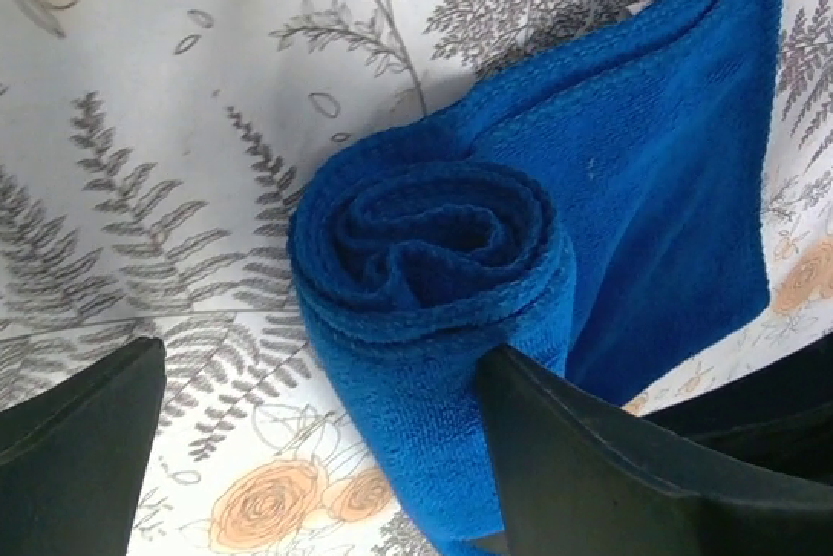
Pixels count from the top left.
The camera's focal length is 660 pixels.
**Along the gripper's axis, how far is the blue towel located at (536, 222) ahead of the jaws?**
~0.019 m

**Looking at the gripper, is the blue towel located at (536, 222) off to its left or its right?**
right

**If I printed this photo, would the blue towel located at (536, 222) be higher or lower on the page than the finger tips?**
higher

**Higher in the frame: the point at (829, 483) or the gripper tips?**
the gripper tips

